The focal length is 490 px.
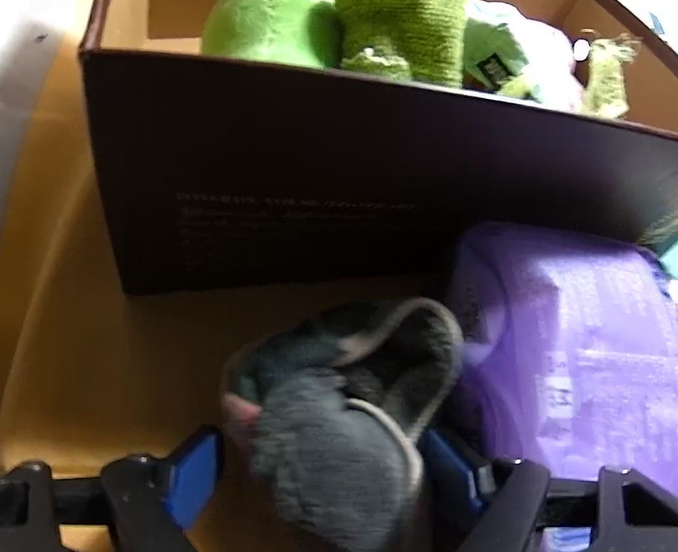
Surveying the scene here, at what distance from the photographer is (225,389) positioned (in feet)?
0.471

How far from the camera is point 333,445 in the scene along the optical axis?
12.6cm

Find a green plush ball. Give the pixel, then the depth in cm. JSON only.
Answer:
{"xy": [263, 19], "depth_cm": 20.3}

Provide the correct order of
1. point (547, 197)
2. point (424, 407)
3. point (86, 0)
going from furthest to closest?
point (86, 0), point (547, 197), point (424, 407)

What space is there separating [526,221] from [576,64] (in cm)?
24.7

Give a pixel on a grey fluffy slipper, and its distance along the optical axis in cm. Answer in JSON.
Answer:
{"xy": [335, 439], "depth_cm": 12.7}

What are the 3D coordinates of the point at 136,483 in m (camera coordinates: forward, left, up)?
(0.083, 0.039, -0.039)

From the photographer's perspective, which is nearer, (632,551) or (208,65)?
(632,551)

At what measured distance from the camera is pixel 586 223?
187 mm

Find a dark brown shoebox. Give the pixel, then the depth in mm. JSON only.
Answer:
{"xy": [382, 194], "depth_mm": 150}

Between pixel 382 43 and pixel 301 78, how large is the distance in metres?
0.115

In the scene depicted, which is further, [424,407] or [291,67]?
[424,407]

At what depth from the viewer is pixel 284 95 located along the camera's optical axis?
11.2 centimetres

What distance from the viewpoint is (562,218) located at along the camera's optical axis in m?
0.178

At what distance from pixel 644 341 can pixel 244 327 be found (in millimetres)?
149

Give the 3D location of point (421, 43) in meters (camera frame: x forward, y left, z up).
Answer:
(0.203, -0.037, 0.105)

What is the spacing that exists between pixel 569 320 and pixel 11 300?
228mm

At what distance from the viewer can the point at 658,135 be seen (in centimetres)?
14.5

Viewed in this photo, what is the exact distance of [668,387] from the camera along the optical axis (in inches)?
5.52

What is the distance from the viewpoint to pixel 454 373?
143 millimetres

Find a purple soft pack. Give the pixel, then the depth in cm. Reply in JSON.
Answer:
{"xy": [592, 352], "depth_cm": 14.1}
